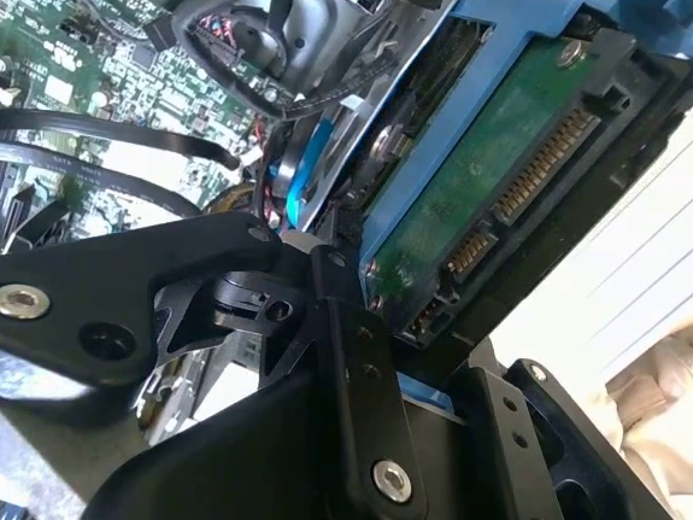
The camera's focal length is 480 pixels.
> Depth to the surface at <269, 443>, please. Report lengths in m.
0.068
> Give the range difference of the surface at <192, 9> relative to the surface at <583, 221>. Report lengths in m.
0.029
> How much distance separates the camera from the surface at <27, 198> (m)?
0.317
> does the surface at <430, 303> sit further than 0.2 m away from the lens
No
